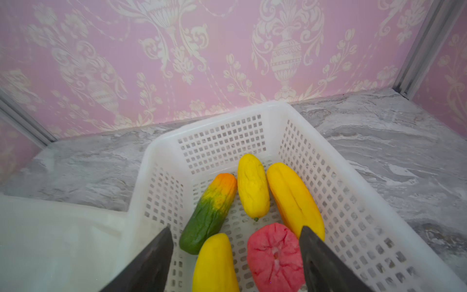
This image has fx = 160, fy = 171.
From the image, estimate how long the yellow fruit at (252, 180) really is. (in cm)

10.6

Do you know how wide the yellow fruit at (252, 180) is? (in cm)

4.7

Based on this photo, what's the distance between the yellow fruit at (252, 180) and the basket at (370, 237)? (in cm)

14.7

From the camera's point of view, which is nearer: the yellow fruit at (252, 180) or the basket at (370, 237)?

basket

